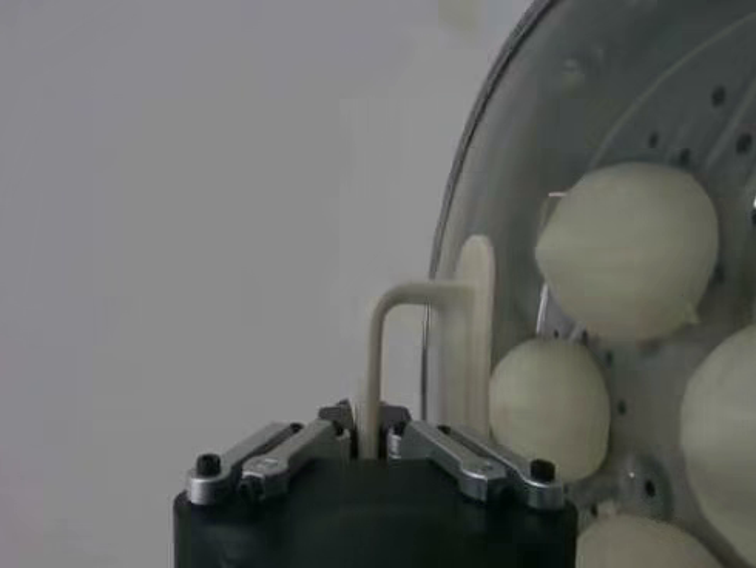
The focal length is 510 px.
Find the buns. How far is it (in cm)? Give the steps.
Pixel: (628, 249)
Edge pixels: (601, 337), (653, 164)
Size in pixels = √((653 - 601)² + (337 - 164)²) = 181 px
Physical size ≈ 7.6 cm
Distance = focal length × physical size / size in pixels = 510 × 7.6 / 181 = 21.4 cm
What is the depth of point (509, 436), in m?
0.254
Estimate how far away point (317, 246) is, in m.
0.530
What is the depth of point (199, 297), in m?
0.524
